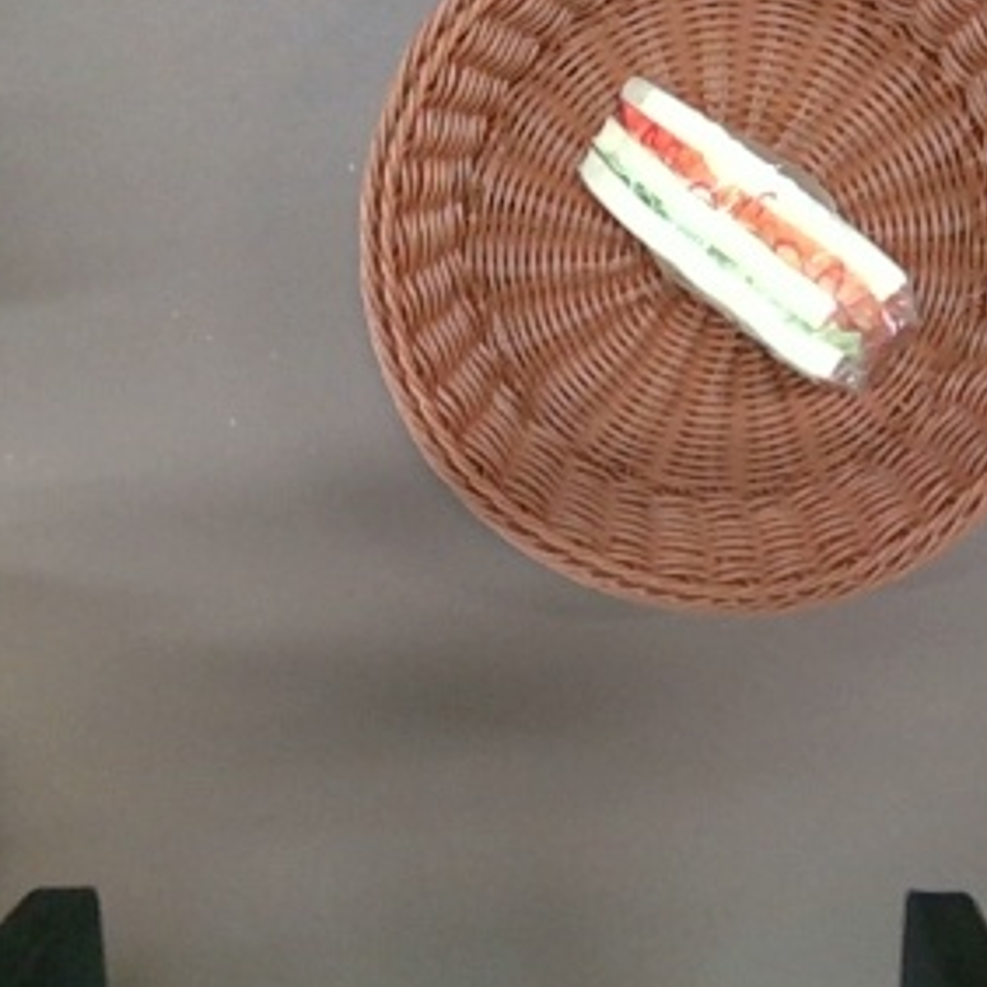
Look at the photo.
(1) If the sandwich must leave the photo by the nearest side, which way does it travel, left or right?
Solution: right
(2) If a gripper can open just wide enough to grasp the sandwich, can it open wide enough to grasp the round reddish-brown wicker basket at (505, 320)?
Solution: no
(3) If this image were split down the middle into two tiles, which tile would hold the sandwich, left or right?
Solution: right
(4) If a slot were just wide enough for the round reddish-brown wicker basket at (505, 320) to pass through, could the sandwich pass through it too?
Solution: yes
